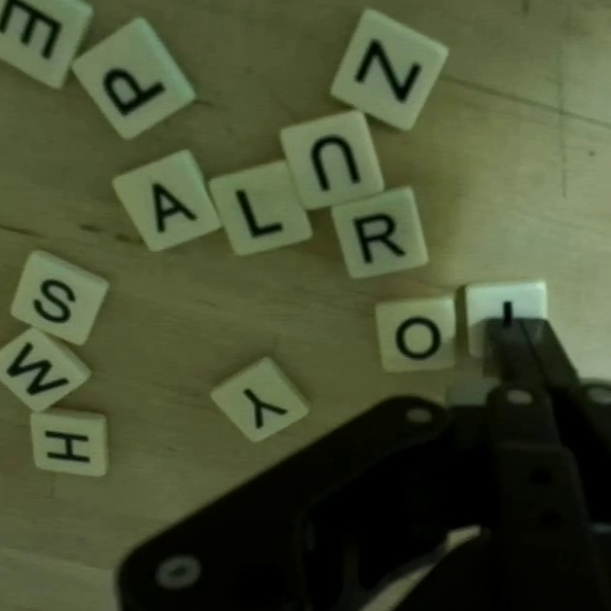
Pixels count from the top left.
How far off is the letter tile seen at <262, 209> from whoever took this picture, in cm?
15.9 cm
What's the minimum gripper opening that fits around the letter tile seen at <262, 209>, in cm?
1.8 cm
